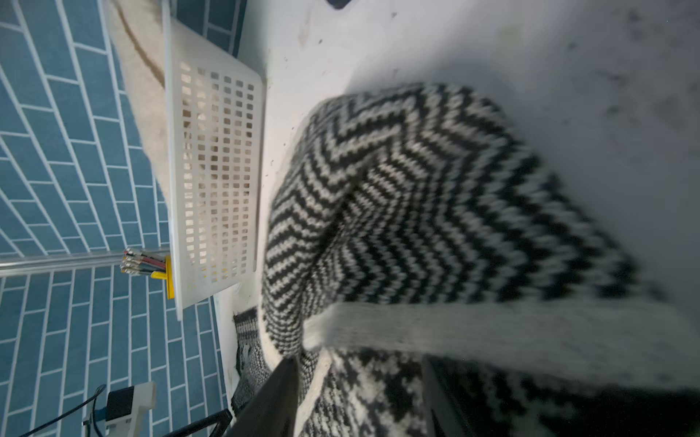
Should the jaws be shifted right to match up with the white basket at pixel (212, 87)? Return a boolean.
False
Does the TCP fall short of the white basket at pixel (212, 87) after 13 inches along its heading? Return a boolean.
False
